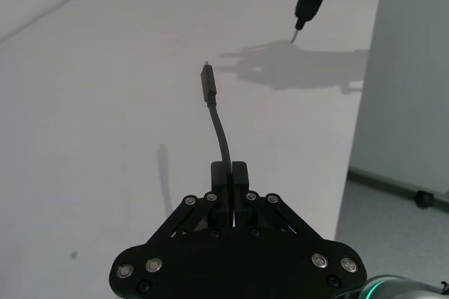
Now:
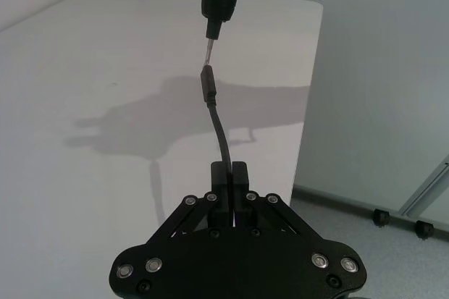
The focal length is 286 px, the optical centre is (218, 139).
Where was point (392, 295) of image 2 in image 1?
[431, 277]
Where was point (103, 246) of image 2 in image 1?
[175, 199]
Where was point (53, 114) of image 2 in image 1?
[119, 79]
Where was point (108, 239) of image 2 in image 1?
[179, 193]
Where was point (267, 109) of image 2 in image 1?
[325, 79]
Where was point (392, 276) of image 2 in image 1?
[432, 259]
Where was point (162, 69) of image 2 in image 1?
[218, 37]
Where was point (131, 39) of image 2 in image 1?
[185, 8]
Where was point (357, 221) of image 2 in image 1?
[397, 202]
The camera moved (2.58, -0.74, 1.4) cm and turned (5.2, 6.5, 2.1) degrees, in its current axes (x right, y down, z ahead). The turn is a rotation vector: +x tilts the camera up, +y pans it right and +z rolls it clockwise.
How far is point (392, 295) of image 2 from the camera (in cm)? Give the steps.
In image 1: (431, 277)
Lens distortion: small
Without the rotation = (431, 277) rotated by (-5.2, -6.5, -2.1) degrees = (398, 291)
Disparity in x = 398 - 392 = 6 px, too small to triangulate
Estimated depth ≈ 103.8 cm
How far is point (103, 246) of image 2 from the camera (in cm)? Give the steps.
In image 1: (175, 199)
Lens distortion: small
Without the rotation = (175, 199) rotated by (-5.2, -6.5, -2.1) degrees = (142, 231)
Disparity in x = 142 - 103 = 39 px
Pixels from centre = 142 - 218 = -76 px
Depth = (focal length × move right - pixels from centre × move ahead) / disparity = (286 × 2.58 - (-76) × 1.4) / 39 = (737.88 - (-106.4)) / 39 = 844.28 / 39 = 21.6 cm
